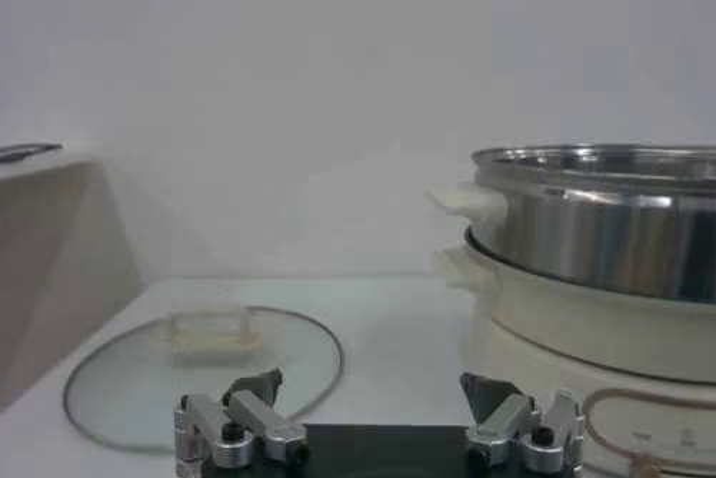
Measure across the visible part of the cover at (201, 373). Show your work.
Actual size: about 27.5 cm
Edges: (67, 414), (330, 336)
Size in pixels = sqrt((330 - 67)^2 + (414 - 336)^2) = 274 px
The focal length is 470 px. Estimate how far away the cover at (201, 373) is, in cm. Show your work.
Depth = focal length * actual size / size in pixels = 470 * 27.5 / 274 = 47.2 cm
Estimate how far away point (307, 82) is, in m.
0.682
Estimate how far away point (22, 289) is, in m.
0.780
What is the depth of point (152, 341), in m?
0.553
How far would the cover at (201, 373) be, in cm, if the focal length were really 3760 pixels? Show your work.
Depth = focal length * actual size / size in pixels = 3760 * 27.5 / 274 = 377.4 cm
